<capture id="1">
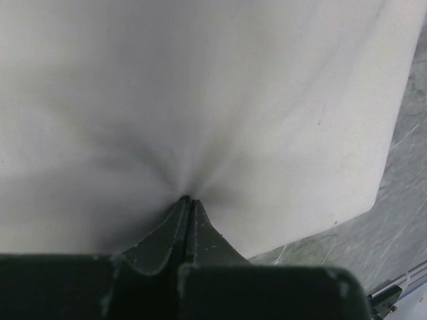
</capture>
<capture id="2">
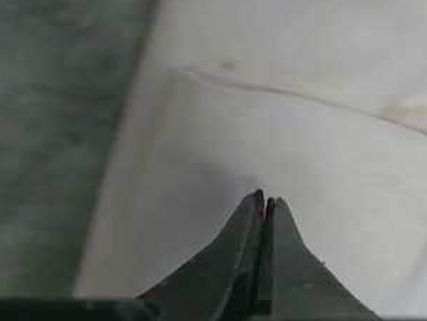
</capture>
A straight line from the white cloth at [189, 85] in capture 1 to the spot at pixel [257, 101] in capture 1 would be 1.5 in long.
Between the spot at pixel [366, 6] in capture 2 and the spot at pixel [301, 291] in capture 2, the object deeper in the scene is the spot at pixel [366, 6] in capture 2.
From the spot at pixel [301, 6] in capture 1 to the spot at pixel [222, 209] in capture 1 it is 4.2 in.
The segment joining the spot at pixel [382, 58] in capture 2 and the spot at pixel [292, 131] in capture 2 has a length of 1.5 in.
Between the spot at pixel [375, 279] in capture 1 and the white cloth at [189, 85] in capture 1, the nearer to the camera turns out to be the white cloth at [189, 85] in capture 1.
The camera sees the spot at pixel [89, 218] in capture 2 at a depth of 6.2 in.
